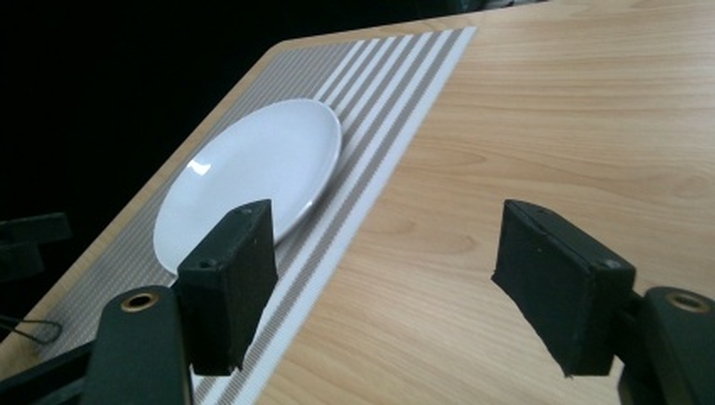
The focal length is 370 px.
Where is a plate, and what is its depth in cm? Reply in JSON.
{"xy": [268, 159], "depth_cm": 36.6}
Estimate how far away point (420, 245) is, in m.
0.227
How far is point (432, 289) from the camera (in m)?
0.206
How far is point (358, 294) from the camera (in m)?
0.226
